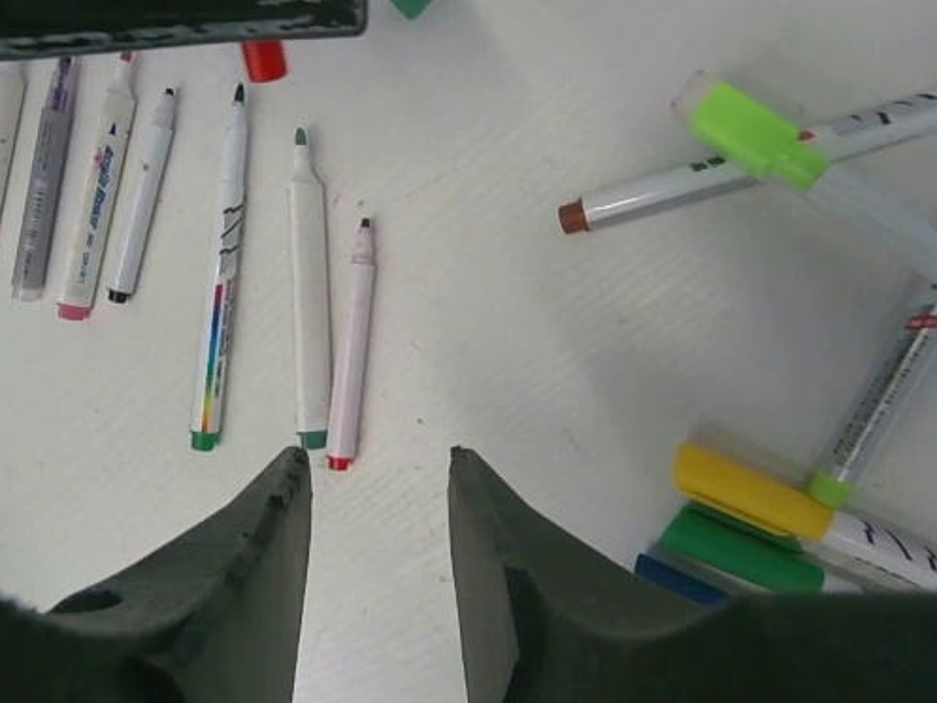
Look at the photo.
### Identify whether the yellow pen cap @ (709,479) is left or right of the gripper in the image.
right

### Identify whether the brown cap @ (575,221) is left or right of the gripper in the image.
right

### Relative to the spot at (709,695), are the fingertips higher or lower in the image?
higher

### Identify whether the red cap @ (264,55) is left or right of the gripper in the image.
left

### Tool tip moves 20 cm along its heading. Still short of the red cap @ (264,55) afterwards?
no

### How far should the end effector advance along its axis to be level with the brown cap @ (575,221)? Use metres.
0.090

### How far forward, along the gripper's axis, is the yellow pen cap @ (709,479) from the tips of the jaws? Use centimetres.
2.5

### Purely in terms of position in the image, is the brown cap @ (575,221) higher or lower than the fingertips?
higher

